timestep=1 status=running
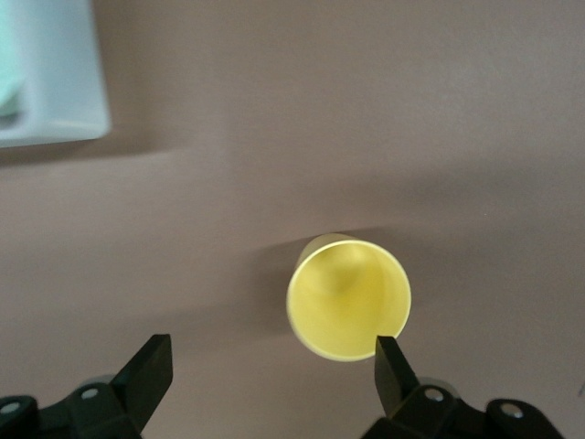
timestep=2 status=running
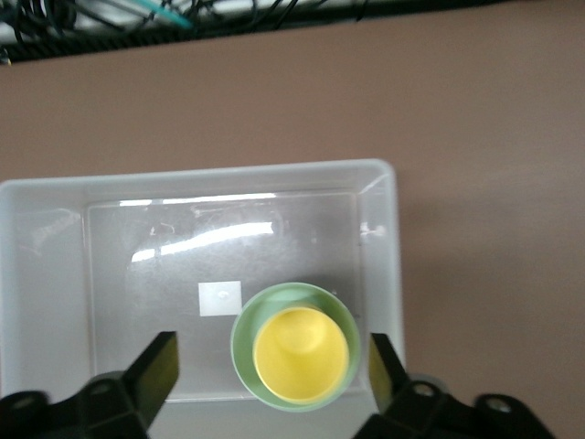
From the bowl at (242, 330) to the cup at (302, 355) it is 59 millimeters.
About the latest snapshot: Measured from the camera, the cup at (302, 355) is 321 millimeters away.
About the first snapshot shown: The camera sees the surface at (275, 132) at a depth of 279 millimeters.
